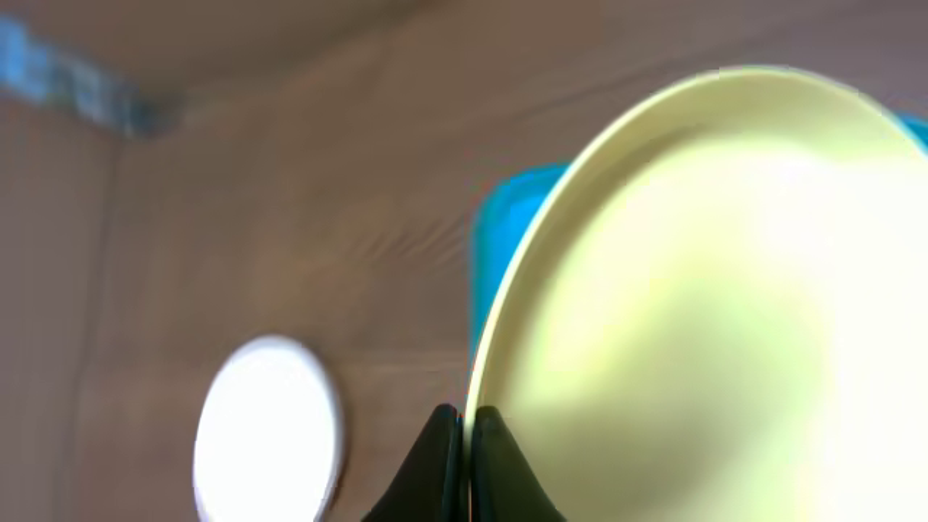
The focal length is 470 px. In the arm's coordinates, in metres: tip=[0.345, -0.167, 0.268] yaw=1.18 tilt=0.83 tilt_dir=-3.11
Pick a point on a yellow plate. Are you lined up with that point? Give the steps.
Yellow plate: at (701, 367)
Spot straight below the gripper: (622, 409)
Gap right in the picture ≈ 0.047 m
Gap up in the picture ≈ 0.015 m
Picture right, in the arm's axes = (cos(yaw), sin(yaw)) = (cos(1.18), sin(1.18)) = (0.381, 0.925)
Picture up, in the arm's axes = (-sin(yaw), cos(yaw)) = (-0.925, 0.381)
Move = gap right × picture right + gap up × picture up = 0.047 × (0.381, 0.925) + 0.015 × (-0.925, 0.381) = (0.004, 0.049) m
Target = tip + move = (0.345, -0.167) + (0.004, 0.049) = (0.349, -0.118) m
Length of the move = √(0.004² + 0.049²) = 0.049 m
Lined up (within 0.02 m)? 0.049 ≥ 0.02, so no
